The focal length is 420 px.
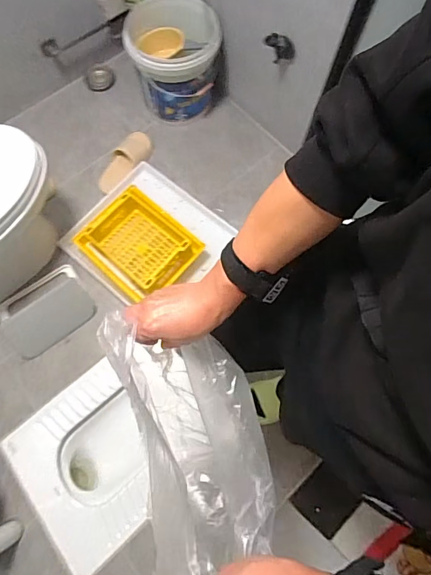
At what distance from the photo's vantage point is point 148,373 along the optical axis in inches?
27.15

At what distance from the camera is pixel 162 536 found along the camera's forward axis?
561mm

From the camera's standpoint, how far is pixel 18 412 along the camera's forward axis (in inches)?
48.79

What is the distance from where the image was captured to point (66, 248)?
4.331 ft

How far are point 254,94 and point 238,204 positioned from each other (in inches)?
15.00

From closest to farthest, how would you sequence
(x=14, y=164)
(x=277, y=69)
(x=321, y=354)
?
(x=321, y=354) → (x=14, y=164) → (x=277, y=69)

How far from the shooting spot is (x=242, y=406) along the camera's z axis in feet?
1.897

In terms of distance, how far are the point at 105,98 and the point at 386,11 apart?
1156mm

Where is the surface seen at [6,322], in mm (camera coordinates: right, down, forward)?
(-609, 77, 1245)

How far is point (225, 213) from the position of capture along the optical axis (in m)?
1.407

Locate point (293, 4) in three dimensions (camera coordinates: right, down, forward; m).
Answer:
(0.214, -0.795, 1.049)

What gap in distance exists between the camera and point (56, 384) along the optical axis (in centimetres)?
128.5

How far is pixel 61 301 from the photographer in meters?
1.278

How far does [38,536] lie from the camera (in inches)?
46.48

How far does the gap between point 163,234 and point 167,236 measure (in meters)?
0.015

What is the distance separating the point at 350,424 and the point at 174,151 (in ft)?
3.828

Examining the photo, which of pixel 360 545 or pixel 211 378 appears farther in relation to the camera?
pixel 360 545

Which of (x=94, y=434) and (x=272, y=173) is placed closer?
(x=94, y=434)

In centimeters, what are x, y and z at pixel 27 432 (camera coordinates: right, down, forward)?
(-51.0, 36.0, 121.8)

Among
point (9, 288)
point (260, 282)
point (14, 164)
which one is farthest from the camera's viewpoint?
point (9, 288)

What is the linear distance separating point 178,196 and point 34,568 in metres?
1.044

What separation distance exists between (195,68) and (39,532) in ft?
4.405

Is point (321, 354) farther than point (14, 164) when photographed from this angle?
No
